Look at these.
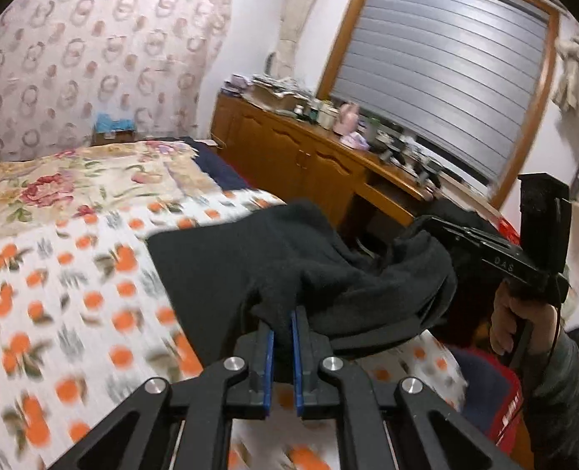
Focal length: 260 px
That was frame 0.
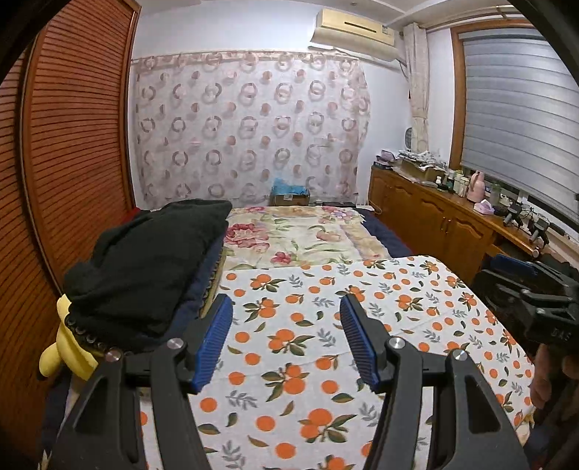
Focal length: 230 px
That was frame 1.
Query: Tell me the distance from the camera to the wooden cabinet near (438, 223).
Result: 1.393 m from the camera.
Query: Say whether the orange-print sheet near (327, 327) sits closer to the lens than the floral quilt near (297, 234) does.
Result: yes
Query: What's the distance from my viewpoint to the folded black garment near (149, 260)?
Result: About 0.247 m from the camera.
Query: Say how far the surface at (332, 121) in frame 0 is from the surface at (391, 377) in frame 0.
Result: About 1.637 m apart.
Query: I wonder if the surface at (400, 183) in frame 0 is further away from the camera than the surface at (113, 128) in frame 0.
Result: no
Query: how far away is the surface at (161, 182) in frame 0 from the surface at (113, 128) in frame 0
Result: 1.023 m or so.
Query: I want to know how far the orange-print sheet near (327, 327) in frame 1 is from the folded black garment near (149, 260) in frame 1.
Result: Somewhere around 0.269 m.
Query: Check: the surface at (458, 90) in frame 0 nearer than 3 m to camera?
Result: yes
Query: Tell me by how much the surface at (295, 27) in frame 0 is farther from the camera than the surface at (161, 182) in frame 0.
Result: Approximately 0.657 m.
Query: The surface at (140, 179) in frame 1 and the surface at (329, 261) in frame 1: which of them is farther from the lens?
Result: The surface at (140, 179) in frame 1.
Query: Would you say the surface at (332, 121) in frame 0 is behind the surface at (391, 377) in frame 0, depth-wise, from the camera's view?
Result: yes
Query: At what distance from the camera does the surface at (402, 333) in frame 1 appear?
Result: 0.325 m.
